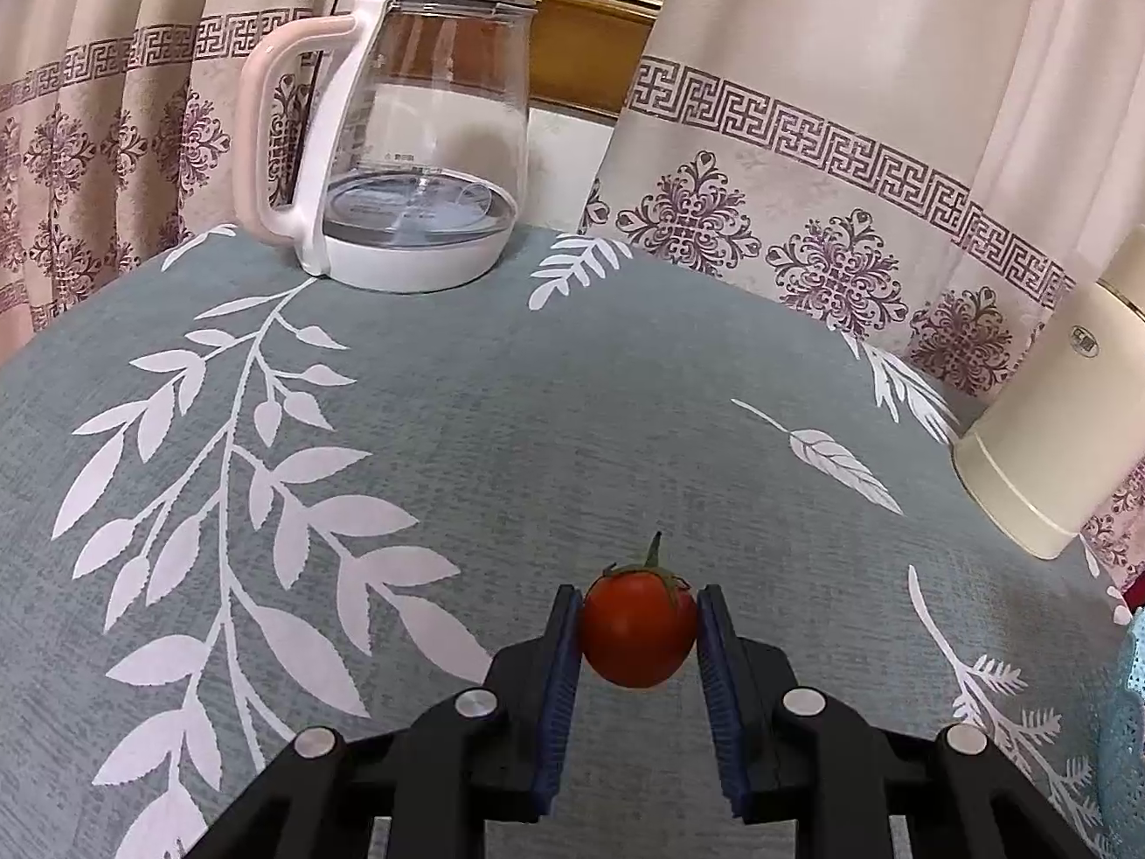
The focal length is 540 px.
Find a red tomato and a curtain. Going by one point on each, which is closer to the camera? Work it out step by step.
Red tomato: pixel (638, 628), depth: about 11.0 cm
Curtain: pixel (860, 71), depth: about 34.7 cm
Comparison: 11.0 < 34.7
Closer: red tomato
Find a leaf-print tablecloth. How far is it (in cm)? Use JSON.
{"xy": [465, 438], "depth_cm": 21.3}
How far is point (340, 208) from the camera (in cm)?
26.5
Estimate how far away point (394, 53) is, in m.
0.205
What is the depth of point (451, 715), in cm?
7.4
